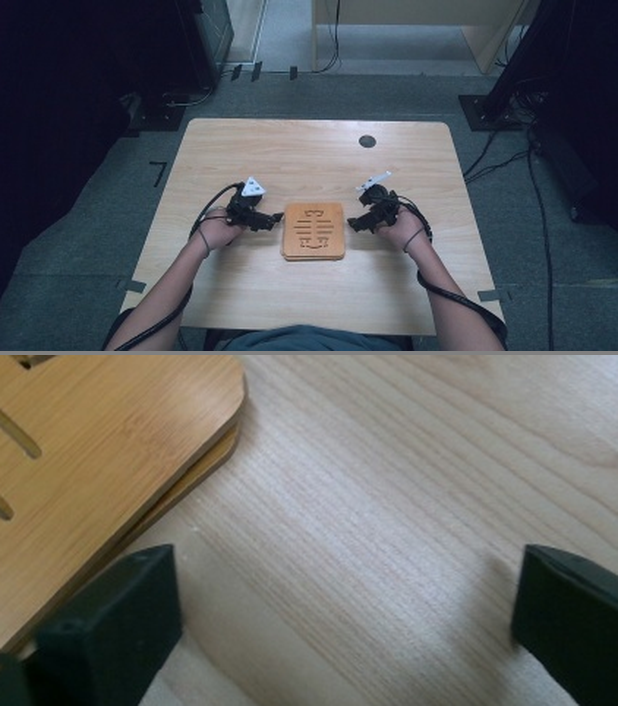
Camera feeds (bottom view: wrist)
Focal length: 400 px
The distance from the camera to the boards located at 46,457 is 102 millimetres.
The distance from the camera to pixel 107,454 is 102 millimetres.
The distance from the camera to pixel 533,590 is 79 millimetres.
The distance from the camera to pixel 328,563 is 103 millimetres.
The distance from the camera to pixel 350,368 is 116 millimetres.
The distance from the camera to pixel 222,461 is 109 millimetres.
